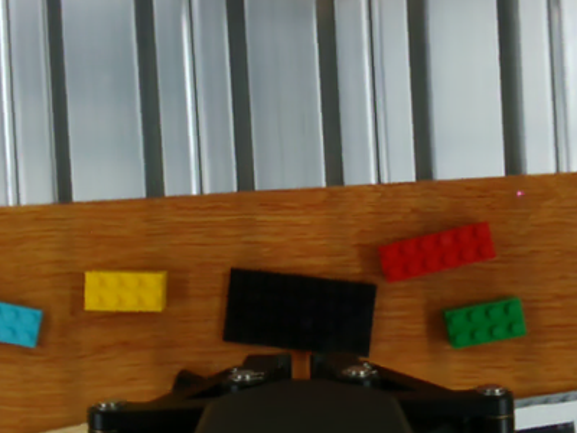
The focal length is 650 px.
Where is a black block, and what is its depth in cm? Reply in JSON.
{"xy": [294, 312], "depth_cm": 28.1}
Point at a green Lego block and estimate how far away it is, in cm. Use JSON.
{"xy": [483, 324], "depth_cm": 27.8}
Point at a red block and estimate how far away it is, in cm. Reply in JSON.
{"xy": [417, 257], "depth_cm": 27.6}
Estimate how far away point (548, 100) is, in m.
0.291
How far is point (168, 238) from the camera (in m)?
0.286
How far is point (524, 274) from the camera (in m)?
0.288
